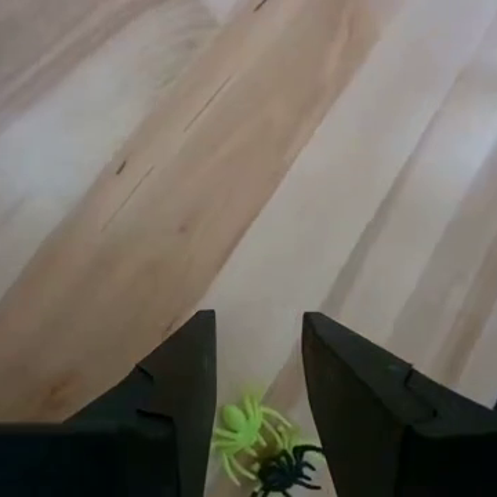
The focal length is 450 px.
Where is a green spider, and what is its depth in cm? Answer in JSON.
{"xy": [236, 439], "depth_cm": 13.7}
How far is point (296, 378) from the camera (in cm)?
15.2
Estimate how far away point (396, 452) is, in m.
0.062
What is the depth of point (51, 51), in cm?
8.7
